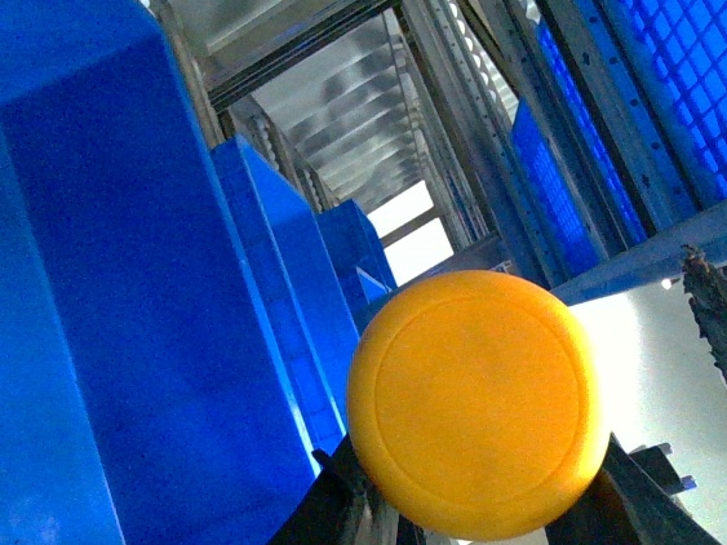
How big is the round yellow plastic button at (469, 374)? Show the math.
Real size ≈ 3.6 cm
Edges: (451, 272), (498, 540)
Apparent size = sqrt((498 - 451)^2 + (540 - 272)^2) = 272 px
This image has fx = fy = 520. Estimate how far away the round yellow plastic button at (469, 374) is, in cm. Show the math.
Depth = focal length * real size / apparent size = 520 * 3.6 / 272 = 6.9 cm
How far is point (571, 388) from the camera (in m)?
0.069
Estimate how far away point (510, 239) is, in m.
0.910
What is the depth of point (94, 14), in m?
0.421
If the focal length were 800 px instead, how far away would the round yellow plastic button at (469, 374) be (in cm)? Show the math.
Depth = focal length * real size / apparent size = 800 * 3.6 / 272 = 10.6 cm
